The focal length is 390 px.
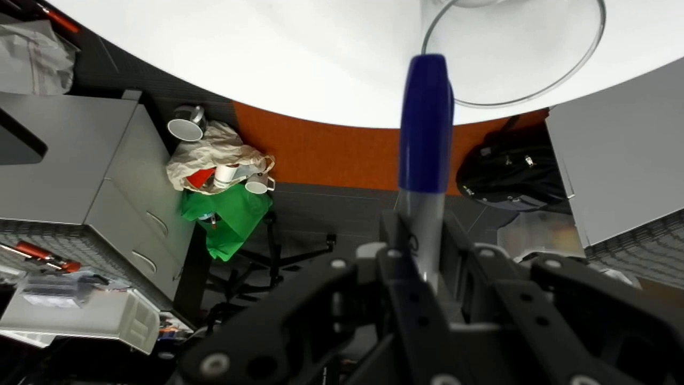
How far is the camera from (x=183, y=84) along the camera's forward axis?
1367 millimetres

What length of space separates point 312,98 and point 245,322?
27.2 cm

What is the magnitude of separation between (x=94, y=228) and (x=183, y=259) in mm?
766

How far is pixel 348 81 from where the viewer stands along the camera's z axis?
32.2cm

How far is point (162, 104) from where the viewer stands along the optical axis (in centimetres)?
144.6

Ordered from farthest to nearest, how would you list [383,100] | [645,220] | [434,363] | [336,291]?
[645,220]
[383,100]
[336,291]
[434,363]

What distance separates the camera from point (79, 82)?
1374 mm

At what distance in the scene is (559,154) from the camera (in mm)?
1224

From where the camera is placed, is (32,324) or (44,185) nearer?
(44,185)

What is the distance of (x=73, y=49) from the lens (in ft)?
4.108

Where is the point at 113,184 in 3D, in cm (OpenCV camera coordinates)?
(-71.1, -2.7, 120.8)

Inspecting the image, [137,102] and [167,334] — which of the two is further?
[167,334]

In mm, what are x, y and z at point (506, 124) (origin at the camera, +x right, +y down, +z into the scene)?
(601, -256, 1462)

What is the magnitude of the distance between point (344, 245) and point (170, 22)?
2270mm

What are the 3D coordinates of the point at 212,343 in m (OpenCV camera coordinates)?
(-0.030, 0.034, 0.088)

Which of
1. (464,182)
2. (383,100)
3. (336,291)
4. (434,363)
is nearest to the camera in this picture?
(434,363)

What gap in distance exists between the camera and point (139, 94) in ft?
4.531

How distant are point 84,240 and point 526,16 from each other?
122.6 cm

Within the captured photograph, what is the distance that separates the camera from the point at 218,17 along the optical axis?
10.88 inches

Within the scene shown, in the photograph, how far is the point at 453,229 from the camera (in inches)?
5.80

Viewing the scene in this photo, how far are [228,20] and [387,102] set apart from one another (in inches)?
5.61

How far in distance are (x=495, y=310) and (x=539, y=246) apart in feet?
6.709

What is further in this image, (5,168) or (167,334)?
(167,334)
